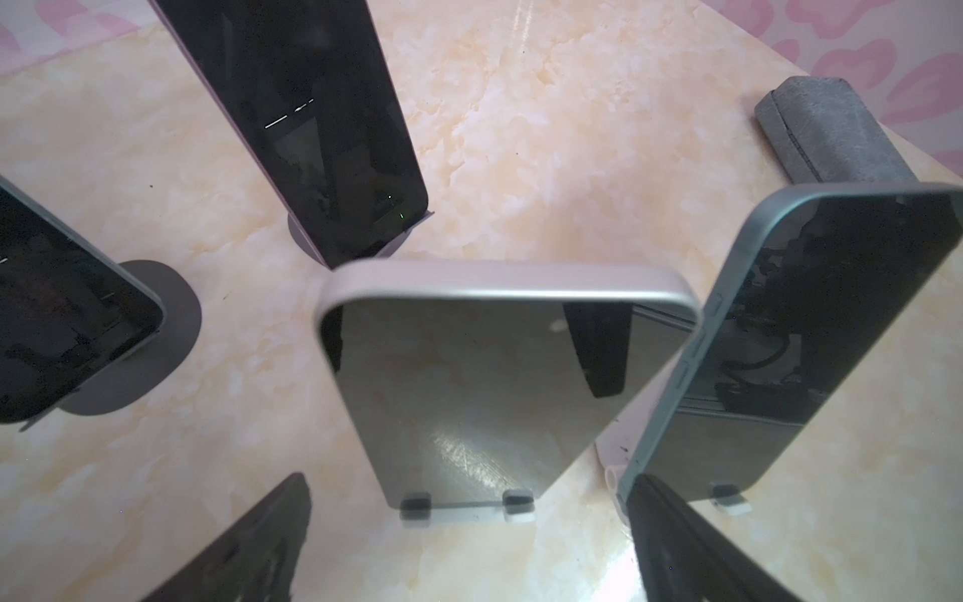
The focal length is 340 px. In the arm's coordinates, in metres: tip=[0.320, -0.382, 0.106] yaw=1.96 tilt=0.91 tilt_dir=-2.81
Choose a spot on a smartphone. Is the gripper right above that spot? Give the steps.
Smartphone: pixel (837, 249)
Going straight down, the gripper lands at: (457, 488)
Offset right in the picture ≈ 0.102 m
Offset up in the picture ≈ 0.058 m
Picture right, in the arm's axes = (cos(yaw), sin(yaw)) = (cos(1.96), sin(1.96)) = (-0.379, 0.925)
Picture up, in the arm's axes = (-sin(yaw), cos(yaw)) = (-0.925, -0.379)
Move = offset right × picture right + offset up × picture up = 0.102 × (-0.379, 0.925) + 0.058 × (-0.925, -0.379) = (-0.092, 0.072) m
New position = tip + move = (0.320, -0.382) + (-0.092, 0.072) = (0.228, -0.310) m
Distance to move = √((-0.092)² + 0.072²) = 0.117 m
Lined up (within 0.02 m)? 0.117 ≥ 0.02, so no
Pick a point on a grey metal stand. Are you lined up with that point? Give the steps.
Grey metal stand: pixel (122, 383)
Going straight down, the gripper lands at: (457, 488)
Offset right in the picture ≈ -0.182 m
Offset up in the picture ≈ 0.047 m
Picture right, in the arm's axes = (cos(yaw), sin(yaw)) = (cos(1.96), sin(1.96)) = (-0.379, 0.925)
Picture up, in the arm's axes = (-sin(yaw), cos(yaw)) = (-0.925, -0.379)
Move = offset right × picture right + offset up × picture up = -0.182 × (-0.379, 0.925) + 0.047 × (-0.925, -0.379) = (0.026, -0.186) m
New position = tip + move = (0.320, -0.382) + (0.026, -0.186) = (0.346, -0.568) m
Distance to move = √(0.026² + (-0.186)²) = 0.188 m
Lined up (within 0.02 m)? 0.188 ≥ 0.02, so no
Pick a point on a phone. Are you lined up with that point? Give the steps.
Phone: pixel (289, 61)
Going straight down, the gripper lands at: (457, 488)
Offset right in the picture ≈ -0.070 m
Offset up in the picture ≈ 0.140 m
Picture right, in the arm's axes = (cos(yaw), sin(yaw)) = (cos(1.96), sin(1.96)) = (-0.379, 0.925)
Picture up, in the arm's axes = (-sin(yaw), cos(yaw)) = (-0.925, -0.379)
Move = offset right × picture right + offset up × picture up = -0.070 × (-0.379, 0.925) + 0.140 × (-0.925, -0.379) = (-0.103, -0.118) m
New position = tip + move = (0.320, -0.382) + (-0.103, -0.118) = (0.217, -0.500) m
Distance to move = √((-0.103)² + (-0.118)²) = 0.157 m
Lined up (within 0.02 m)? 0.157 ≥ 0.02, so no
